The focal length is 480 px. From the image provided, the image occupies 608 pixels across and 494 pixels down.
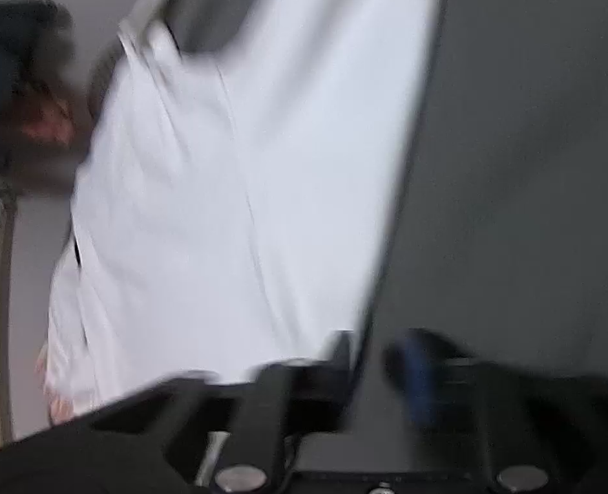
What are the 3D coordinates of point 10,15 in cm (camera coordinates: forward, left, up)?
(120.5, 98.0, 71.1)

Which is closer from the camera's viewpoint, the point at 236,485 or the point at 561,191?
the point at 236,485

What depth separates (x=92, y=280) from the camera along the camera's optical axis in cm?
41.5

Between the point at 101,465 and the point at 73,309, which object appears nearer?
the point at 101,465

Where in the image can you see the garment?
(257, 168)

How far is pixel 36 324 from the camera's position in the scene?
1170mm

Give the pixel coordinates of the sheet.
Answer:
[331, 135]

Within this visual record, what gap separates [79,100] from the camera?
5.374 ft

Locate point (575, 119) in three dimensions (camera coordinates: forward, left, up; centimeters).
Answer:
(9.6, -6.2, 3.0)

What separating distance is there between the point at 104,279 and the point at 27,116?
1.28m

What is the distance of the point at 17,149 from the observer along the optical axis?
5.239 feet

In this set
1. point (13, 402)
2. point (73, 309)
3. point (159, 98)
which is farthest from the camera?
point (13, 402)

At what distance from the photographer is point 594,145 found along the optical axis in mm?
93

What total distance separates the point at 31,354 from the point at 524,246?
128.6 centimetres

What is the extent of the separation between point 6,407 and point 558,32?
124.2 cm

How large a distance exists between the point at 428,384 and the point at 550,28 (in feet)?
0.30

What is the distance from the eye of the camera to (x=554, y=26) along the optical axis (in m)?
0.10

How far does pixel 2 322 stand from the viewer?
111.1 centimetres

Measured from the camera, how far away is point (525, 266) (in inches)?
4.18
